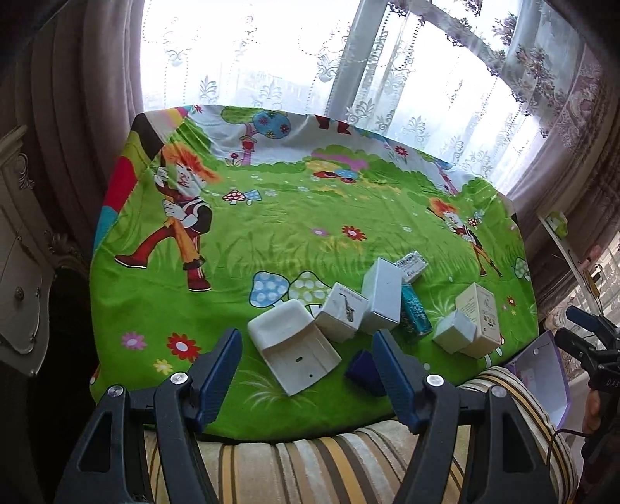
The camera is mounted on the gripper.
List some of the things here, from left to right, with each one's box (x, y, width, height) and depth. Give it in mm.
- white cardboard box: [248, 299, 93, 97], 223 mm
- white cardboard box: [315, 283, 52, 60], 222 mm
- dark blue box: [345, 350, 41, 47], 214 mm
- white cardboard box: [360, 257, 43, 78], 262 mm
- teal box: [400, 284, 32, 57], 256 mm
- white cardboard box: [433, 310, 44, 44], 246 mm
- white cardboard box: [455, 283, 46, 76], 275 mm

